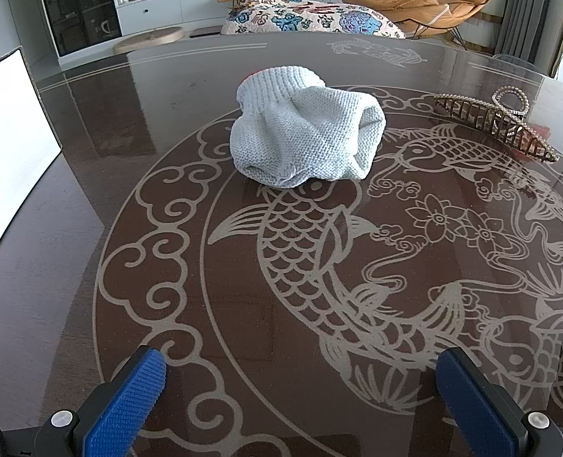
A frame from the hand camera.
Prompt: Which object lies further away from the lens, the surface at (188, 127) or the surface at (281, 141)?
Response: Probably the surface at (188, 127).

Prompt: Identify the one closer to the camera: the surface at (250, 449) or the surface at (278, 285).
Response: The surface at (250, 449) is in front.

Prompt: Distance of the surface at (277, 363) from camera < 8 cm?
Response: No.

